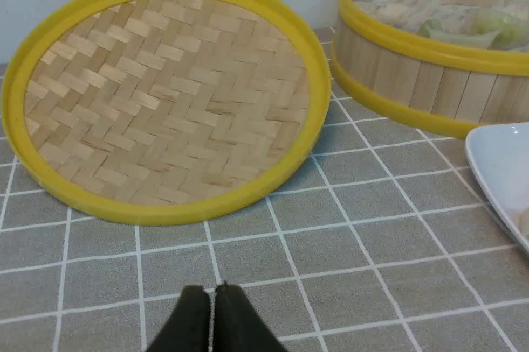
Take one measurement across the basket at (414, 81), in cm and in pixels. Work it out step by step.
Real span ~ 7.1 cm
Edges: (421, 129), (446, 42)
Span in the image = sqrt((446 - 421)**2 + (129 - 42)**2) = 91 px
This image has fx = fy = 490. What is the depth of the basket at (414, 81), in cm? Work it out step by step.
Depth = focal length * real span / span in the image = 490 * 7.1 / 91 = 38.2 cm
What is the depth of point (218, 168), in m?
0.36
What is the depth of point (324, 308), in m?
0.28
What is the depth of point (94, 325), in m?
0.28
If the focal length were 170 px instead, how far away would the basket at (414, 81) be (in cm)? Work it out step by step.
Depth = focal length * real span / span in the image = 170 * 7.1 / 91 = 13.3 cm
